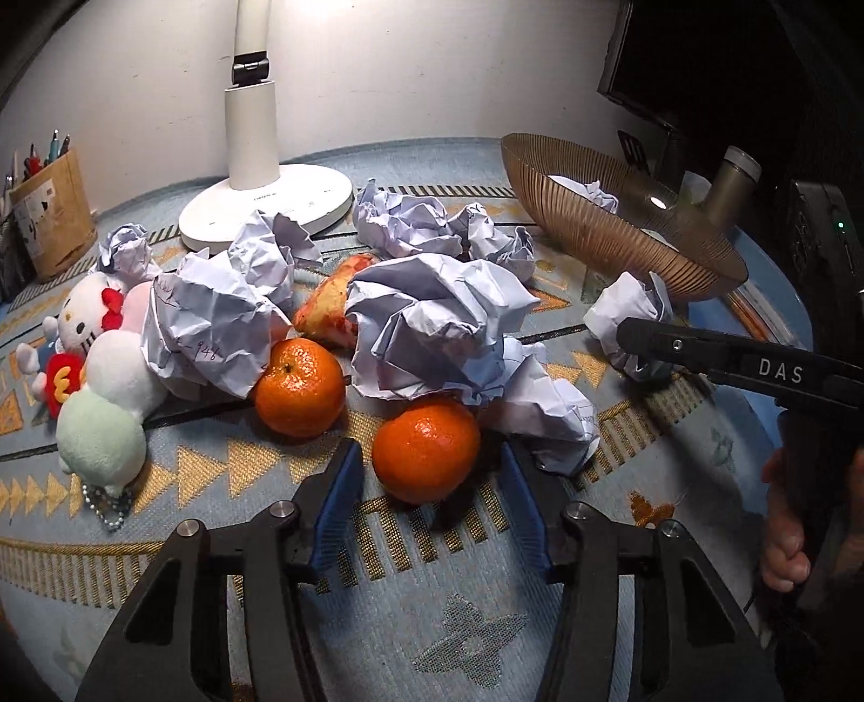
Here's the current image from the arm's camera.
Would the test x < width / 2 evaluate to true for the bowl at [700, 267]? no
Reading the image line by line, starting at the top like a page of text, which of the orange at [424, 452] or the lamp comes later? the orange
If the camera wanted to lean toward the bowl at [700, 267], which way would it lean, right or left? right
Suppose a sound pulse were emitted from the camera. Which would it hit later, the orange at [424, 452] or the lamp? the lamp
